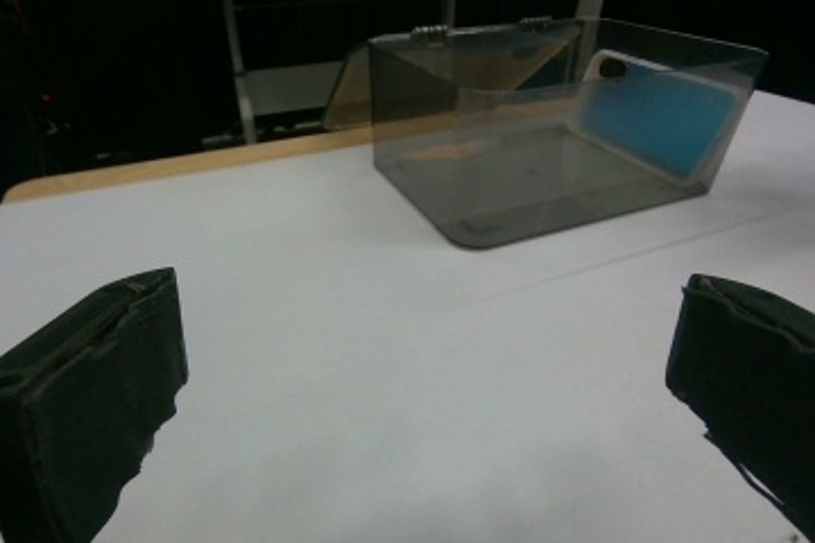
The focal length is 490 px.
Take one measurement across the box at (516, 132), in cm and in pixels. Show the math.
Physical span ≈ 25.9 cm
Opposite edges: (374, 143), (742, 115)
Apparent span = √((742 − 374)² + (143 − 115)²) = 369 px
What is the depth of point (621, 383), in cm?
22.3
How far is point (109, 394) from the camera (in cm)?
6.7
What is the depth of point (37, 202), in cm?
37.3
